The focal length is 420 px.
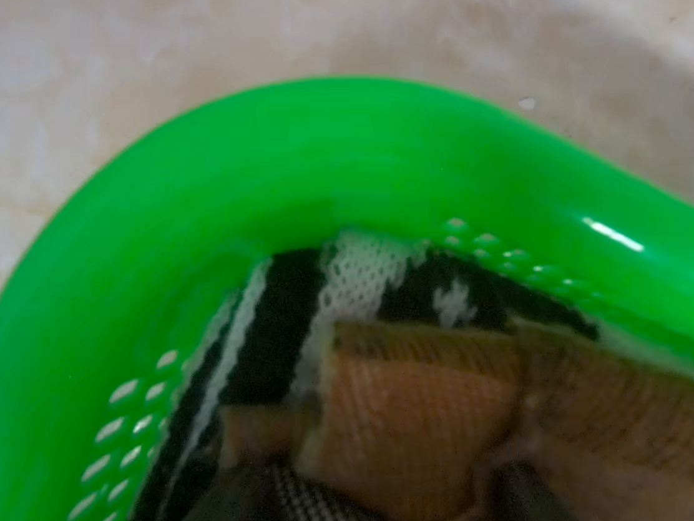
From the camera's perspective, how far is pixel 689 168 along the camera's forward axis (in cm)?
16.6

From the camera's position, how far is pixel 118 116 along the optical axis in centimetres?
16.0

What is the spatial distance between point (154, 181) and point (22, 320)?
0.03 meters

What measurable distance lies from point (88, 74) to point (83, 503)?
5.44 inches

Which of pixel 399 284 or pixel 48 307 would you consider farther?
pixel 399 284

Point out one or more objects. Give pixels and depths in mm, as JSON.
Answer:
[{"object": "basket", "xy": [353, 150], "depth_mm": 71}]

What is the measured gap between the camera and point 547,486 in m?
0.08

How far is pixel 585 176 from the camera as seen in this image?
7.1 cm

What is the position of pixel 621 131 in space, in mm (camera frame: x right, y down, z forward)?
(113, -50, 164)

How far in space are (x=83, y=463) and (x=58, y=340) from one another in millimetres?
24

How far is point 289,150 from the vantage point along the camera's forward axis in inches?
2.79

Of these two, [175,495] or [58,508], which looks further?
[175,495]

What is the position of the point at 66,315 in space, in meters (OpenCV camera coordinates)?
(-0.045, 0.008, 0.071)

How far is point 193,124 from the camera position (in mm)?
68

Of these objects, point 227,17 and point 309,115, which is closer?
point 309,115

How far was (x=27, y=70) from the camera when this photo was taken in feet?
0.52

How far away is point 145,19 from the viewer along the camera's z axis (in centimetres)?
15.8

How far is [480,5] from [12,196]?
18.9 centimetres
